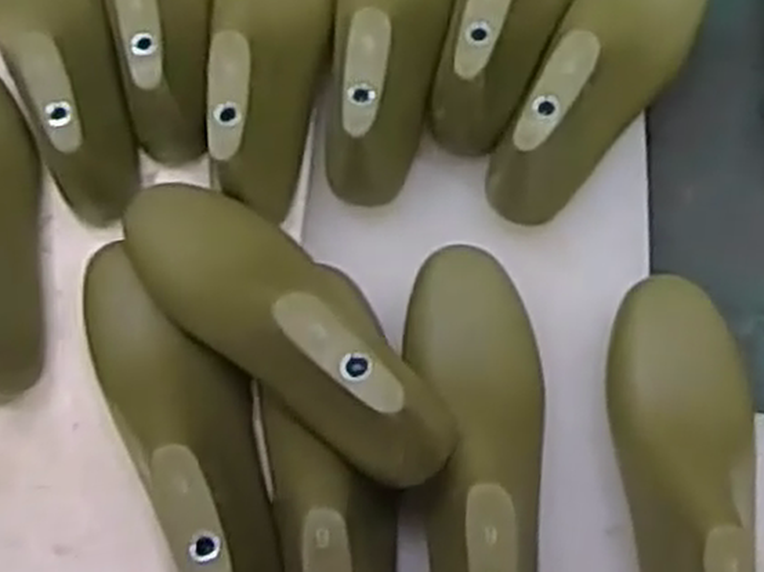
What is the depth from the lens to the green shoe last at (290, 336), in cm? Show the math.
Opposite edges: (133, 199), (450, 452)
Actual size parallel to the image plane ~ 23.1 cm
Size in the image = sqrt((450 - 133)**2 + (452 - 199)**2) = 406 px
Focal length ~ 1040 px
Distance = focal length * actual size / size in the image = 1040 * 23.1 / 406 = 59.2 cm
